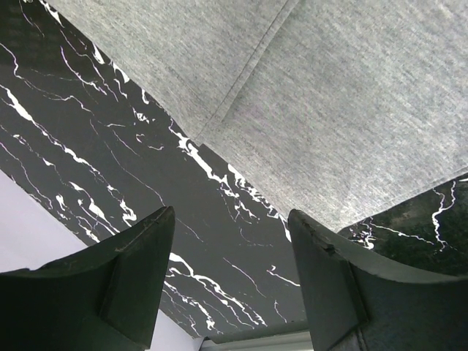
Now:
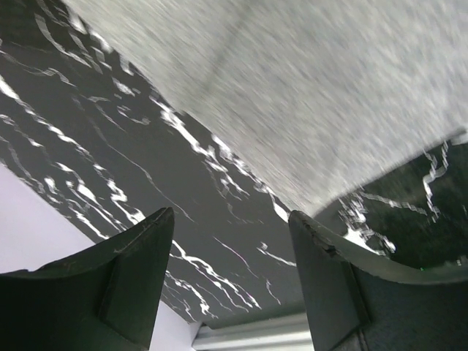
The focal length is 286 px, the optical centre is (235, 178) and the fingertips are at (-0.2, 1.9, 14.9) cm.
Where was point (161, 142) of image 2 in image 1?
[175, 168]
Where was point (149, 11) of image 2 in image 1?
[171, 49]
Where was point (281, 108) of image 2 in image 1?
[297, 143]
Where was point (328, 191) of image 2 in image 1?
[339, 221]
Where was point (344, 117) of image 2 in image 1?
[357, 154]
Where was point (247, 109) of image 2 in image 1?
[263, 143]
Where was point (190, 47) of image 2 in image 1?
[210, 85]
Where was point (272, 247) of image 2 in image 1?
[281, 270]
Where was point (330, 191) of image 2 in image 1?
[341, 221]
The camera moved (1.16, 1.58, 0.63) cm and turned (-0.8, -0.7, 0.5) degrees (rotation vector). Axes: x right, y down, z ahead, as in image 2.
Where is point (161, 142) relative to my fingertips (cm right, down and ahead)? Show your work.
Match in image 1: (175, 168)
Lens distortion: small
With the camera's turn undone = (175, 168) rotated by (0.8, 0.7, -0.5) degrees = (179, 165)
Disparity in y = 165 - 142 = 23 px
Pixels from centre = 165 - 178 = -13 px
Depth = (focal length * move down - pixels from centre * move ahead) / disparity = (286 * 1.58 - (-13) * 0.63) / 23 = (451.88 - (-8.19)) / 23 = 460.07 / 23 = 20.0 cm
Right of the camera = (x - centre x) * depth / focal length = (161 - 235) * 20.0 / 286 = -5.2 cm
Down from the camera = (y - centre y) * depth / focal length = (142 - 178) * 20.0 / 286 = -2.5 cm
From the fingertips = (right, down, depth) - fingertips = (-5.2, -2.5, 20.0) - (-0.2, 1.9, 14.9) = (-5.0, -4.4, 5.1) cm
Between the fingers? no
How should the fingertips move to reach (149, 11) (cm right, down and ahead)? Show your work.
Match in image 1: (171, 49)
Lens distortion: small
With the camera's turn undone = (171, 49) rotated by (0.8, 0.7, -0.5) degrees = (173, 45)
Disparity in y = 45 - 11 = 34 px
Pixels from centre = 45 - 178 = -133 px
Depth = (focal length * move down - pixels from centre * move ahead) / disparity = (286 * 1.58 - (-133) * 0.63) / 34 = (451.88 - (-83.79)) / 34 = 535.67 / 34 = 15.8 cm
Right of the camera = (x - centre x) * depth / focal length = (149 - 235) * 15.8 / 286 = -4.8 cm
Down from the camera = (y - centre y) * depth / focal length = (11 - 178) * 15.8 / 286 = -9.2 cm
From the fingertips = (right, down, depth) - fingertips = (-4.8, -9.2, 15.8) - (-0.2, 1.9, 14.9) = (-4.6, -11.1, 0.9) cm
Between the fingers? no
